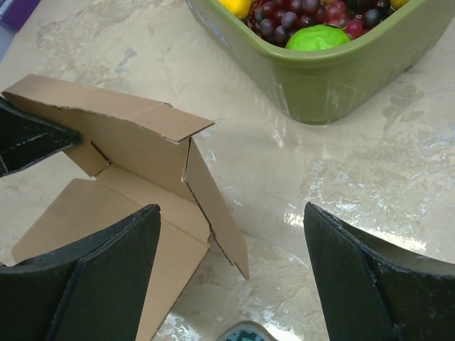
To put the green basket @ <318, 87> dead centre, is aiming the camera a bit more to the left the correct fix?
no
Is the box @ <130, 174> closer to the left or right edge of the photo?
left
